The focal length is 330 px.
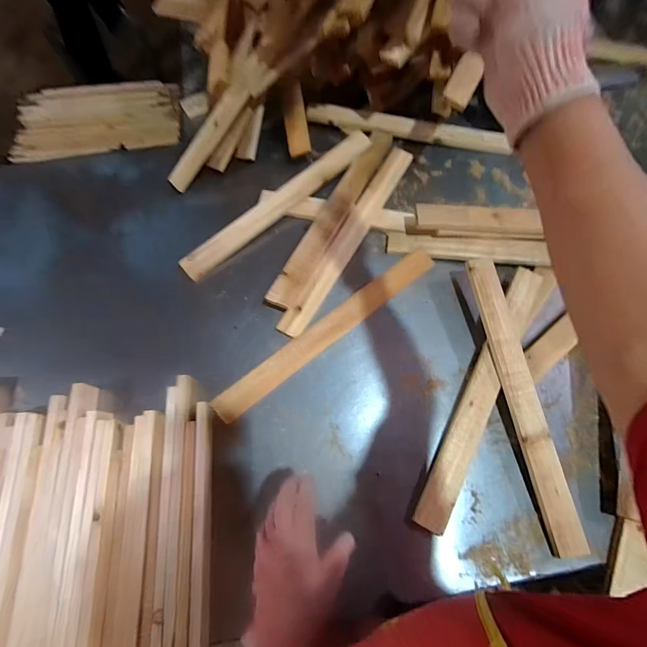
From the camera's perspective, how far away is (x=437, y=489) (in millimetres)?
544

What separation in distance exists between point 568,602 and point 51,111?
1629mm

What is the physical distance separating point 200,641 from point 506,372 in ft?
2.01

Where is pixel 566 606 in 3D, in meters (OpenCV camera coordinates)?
(0.148, 0.172, 0.204)

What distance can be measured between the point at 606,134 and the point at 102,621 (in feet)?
2.56

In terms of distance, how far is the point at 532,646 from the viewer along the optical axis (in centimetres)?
19.3

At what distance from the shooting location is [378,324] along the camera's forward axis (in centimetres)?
65.2

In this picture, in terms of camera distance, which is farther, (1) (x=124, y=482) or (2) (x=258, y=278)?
(2) (x=258, y=278)

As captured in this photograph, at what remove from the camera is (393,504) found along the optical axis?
54.7 centimetres

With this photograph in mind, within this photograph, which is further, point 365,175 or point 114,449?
point 365,175

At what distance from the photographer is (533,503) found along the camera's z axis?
553 millimetres

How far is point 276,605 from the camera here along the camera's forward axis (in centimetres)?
36.1

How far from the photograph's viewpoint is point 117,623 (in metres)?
0.46

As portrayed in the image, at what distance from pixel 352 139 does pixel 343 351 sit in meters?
0.51

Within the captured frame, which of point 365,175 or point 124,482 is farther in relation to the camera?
point 365,175

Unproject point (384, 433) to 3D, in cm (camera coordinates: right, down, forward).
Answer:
(10.7, 19.4, 59.2)

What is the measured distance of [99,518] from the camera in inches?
19.84

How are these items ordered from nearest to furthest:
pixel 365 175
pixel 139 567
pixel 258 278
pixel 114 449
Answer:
pixel 139 567 < pixel 114 449 < pixel 258 278 < pixel 365 175

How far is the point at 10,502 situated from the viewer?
0.52 m

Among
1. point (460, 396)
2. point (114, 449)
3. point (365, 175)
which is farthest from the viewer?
point (365, 175)

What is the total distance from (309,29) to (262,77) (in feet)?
0.43

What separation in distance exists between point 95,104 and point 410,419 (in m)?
1.38

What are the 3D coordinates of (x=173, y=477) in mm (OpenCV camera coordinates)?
(-233, 240, 522)
